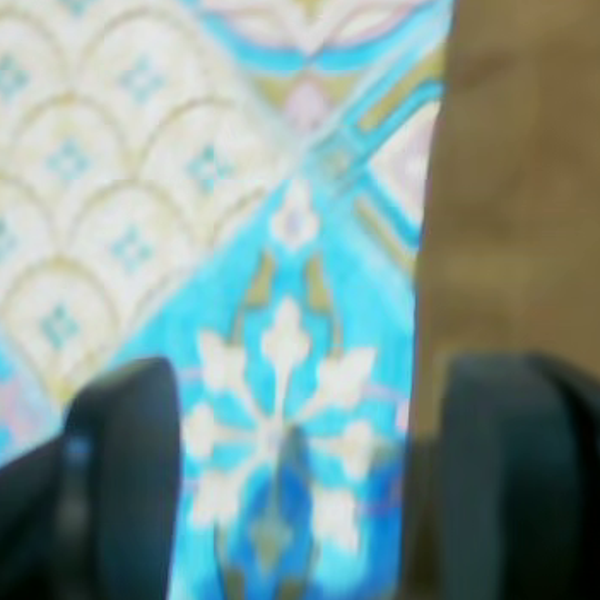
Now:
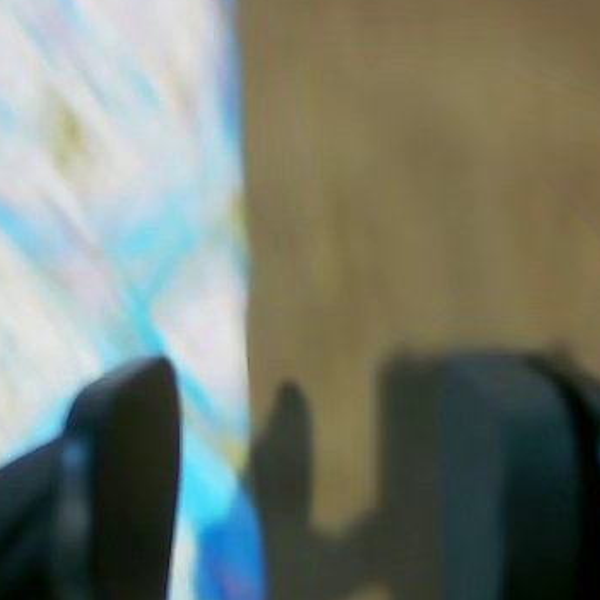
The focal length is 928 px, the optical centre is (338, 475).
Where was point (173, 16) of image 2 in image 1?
out of view
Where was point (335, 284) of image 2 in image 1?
[554, 118]
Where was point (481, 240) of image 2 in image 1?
out of view
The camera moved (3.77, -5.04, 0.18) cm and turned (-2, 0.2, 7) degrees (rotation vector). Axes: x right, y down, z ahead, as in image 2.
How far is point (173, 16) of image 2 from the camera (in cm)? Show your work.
In image 1: out of view, so can't triangulate
Depth ≈ 20.0 cm
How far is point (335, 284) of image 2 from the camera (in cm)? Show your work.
In image 1: (554, 118)
Lens distortion: small
With the camera's turn undone = (554, 118) rotated by (2, -0.2, -7) degrees = (506, 57)
Shift in y = 57 - 284 = -227 px
Pixels from centre = 57 - 475 = -418 px
Depth = (focal length * move down - pixels from centre * move ahead) / shift = (928 * (-5.04) - (-418) * 0.18) / (-227) = (-4677.12 - (-75.24)) / (-227) = -4601.88 / (-227) = 20.3 cm
